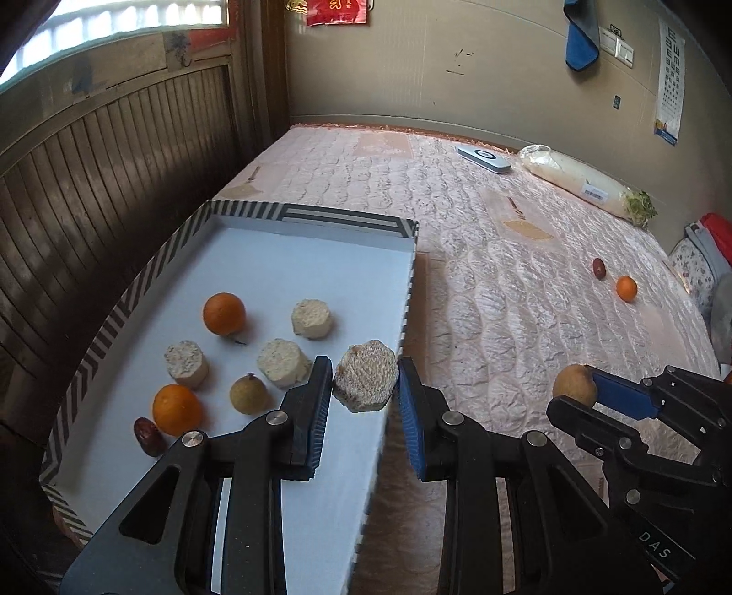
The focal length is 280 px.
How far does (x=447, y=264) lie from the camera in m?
0.256

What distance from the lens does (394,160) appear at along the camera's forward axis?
417 millimetres

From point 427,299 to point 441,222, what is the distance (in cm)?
12.1

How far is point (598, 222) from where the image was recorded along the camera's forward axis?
0.351m

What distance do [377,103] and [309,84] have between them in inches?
7.91

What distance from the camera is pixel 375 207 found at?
1.042ft

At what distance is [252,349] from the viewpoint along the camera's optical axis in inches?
7.52

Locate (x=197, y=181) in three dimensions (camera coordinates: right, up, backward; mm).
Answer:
(-318, 227, -443)

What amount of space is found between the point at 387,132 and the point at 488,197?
0.952 feet

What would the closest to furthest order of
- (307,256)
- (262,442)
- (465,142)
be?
(262,442), (307,256), (465,142)

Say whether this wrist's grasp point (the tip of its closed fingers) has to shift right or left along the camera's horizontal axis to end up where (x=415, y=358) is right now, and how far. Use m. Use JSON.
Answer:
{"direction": "right", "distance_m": 0.038}

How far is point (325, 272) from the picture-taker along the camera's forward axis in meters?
0.242

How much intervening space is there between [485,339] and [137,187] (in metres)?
0.480

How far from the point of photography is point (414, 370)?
0.354ft

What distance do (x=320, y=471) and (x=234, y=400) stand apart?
0.065 metres

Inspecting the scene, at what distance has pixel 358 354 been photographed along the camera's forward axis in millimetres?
113

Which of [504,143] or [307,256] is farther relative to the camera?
[504,143]

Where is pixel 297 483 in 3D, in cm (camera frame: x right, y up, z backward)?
(-3.7, -10.6, -13.4)

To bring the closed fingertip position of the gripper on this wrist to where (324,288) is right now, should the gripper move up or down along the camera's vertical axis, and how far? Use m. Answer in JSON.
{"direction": "up", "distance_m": 0.044}

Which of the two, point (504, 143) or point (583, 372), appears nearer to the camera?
point (583, 372)

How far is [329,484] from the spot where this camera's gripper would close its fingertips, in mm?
73

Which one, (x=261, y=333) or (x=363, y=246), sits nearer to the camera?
(x=261, y=333)

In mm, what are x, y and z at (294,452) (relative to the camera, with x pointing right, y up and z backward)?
(-19, -43, -69)

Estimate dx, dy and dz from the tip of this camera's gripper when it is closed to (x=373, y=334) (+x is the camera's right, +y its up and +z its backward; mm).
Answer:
(9, 9, -72)

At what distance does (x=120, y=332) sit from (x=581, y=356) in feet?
1.314

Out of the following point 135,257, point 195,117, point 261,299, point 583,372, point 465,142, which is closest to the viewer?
point 583,372

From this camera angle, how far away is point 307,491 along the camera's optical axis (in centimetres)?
13.2
